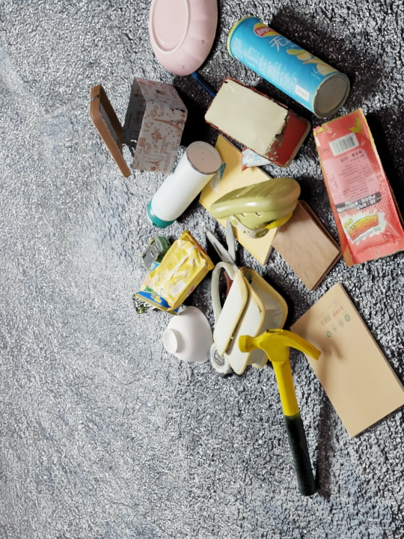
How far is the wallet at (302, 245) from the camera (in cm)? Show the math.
Edges: (300, 200), (312, 289)
True size across the view ≈ 14.4 cm
Size in the image = √((312 - 300)² + (289 - 200)²) = 90 px
Focal length ≈ 690 px
Distance from the camera = focal length · true size / size in the image = 690 · 14.4 / 90 = 110.4 cm
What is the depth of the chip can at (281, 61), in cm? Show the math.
Edges: (231, 29), (343, 104)
True size across the view ≈ 20.3 cm
Size in the image = √((343 - 231)² + (104 - 29)²) = 135 px
Distance from the camera = focal length · true size / size in the image = 690 · 20.3 / 135 = 103.8 cm
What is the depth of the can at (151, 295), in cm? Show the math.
Edges: (154, 261), (174, 314)
True size across the view ≈ 11.3 cm
Size in the image = √((174 - 154)² + (314 - 261)²) = 57 px
Distance from the camera = focal length · true size / size in the image = 690 · 11.3 / 57 = 136.8 cm
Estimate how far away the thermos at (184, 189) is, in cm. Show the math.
Edges: (212, 145), (154, 226)
True size across the view ≈ 18.5 cm
Size in the image = √((212 - 154)² + (226 - 145)²) = 100 px
Distance from the camera = focal length · true size / size in the image = 690 · 18.5 / 100 = 127.7 cm
